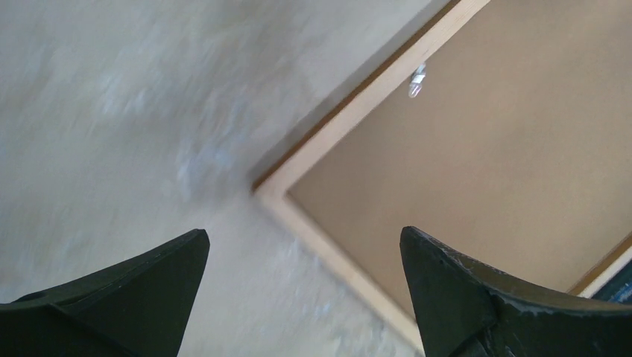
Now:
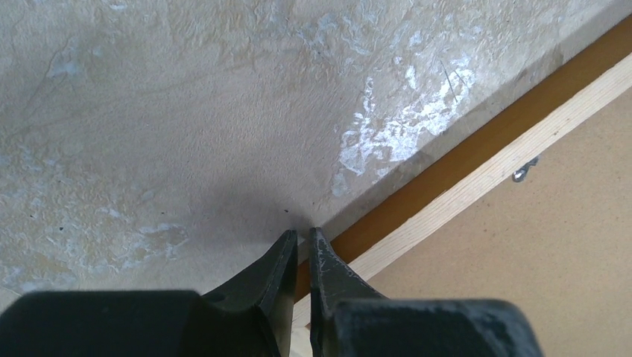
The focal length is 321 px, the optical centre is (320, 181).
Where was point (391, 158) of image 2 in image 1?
[216, 171]
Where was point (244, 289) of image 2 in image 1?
on the gripper
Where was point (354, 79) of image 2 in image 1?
[171, 130]
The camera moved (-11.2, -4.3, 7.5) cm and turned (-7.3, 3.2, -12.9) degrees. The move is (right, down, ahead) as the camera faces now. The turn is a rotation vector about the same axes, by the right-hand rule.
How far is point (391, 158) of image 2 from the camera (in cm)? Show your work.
Match in image 1: (216, 171)
Lens distortion: small
With the camera's turn undone = (216, 171) rotated by (7.3, -3.2, 12.9) degrees = (204, 103)
Parallax in x = 204 − 391 = -187 px
Pixels from centre = 204 − 320 = -116 px
Depth = (focal length × move right − pixels from centre × move ahead) / parallax = (321 × (-11.2) − (-116) × 7.5) / (-187) = (-3595.2 − (-870)) / (-187) = -2725.2 / (-187) = 14.6 cm
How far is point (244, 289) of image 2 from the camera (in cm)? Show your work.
Match in image 1: it moves with the camera, so can't triangulate
Depth ≈ 7.7 cm
